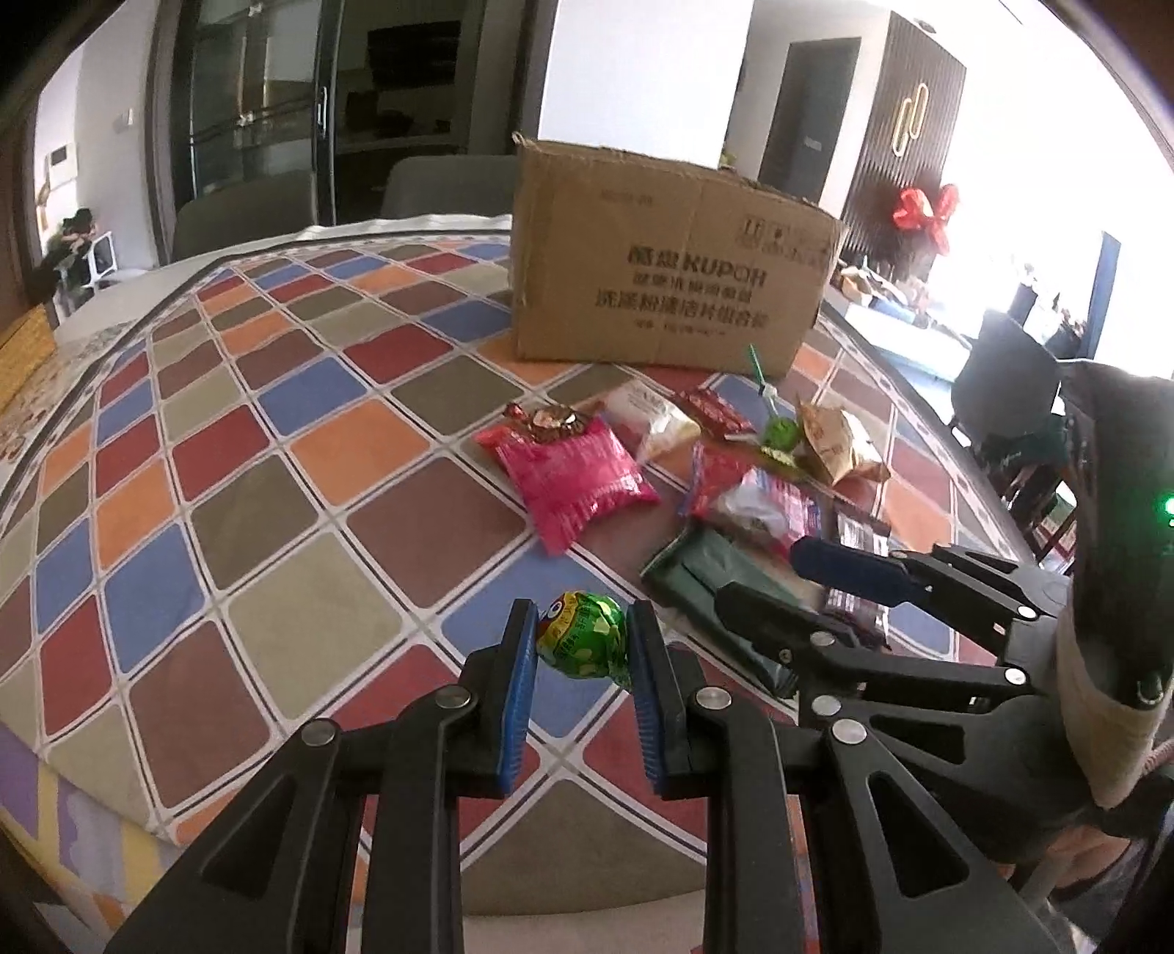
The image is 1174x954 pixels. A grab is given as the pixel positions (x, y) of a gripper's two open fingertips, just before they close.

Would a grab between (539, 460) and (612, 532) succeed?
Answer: Yes

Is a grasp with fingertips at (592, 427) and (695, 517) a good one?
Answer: No

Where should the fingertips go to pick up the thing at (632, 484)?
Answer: [[492, 505], [652, 473]]

